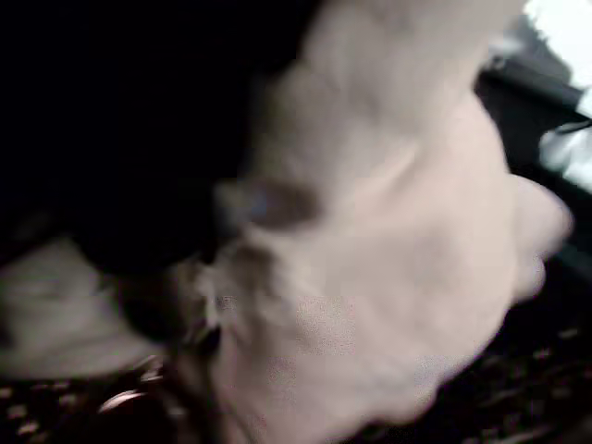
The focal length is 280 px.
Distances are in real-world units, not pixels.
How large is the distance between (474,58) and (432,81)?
0.043 ft

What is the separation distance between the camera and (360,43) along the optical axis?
0.226 feet

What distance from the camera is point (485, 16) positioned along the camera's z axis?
70 millimetres

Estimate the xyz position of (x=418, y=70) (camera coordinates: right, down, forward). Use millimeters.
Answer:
(33, -41, 73)

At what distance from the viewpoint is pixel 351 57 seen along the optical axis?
0.070 metres

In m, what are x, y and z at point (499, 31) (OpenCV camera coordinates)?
(0.057, -0.055, 0.077)

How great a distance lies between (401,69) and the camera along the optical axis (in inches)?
2.87

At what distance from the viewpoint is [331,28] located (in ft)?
0.214

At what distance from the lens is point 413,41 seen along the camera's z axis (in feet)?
0.235

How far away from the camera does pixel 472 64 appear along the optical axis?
0.076 m

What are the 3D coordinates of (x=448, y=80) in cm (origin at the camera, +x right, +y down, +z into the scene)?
(4.2, -4.0, 7.5)

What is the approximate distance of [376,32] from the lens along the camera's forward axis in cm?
6.9

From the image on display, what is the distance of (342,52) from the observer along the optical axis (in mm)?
69
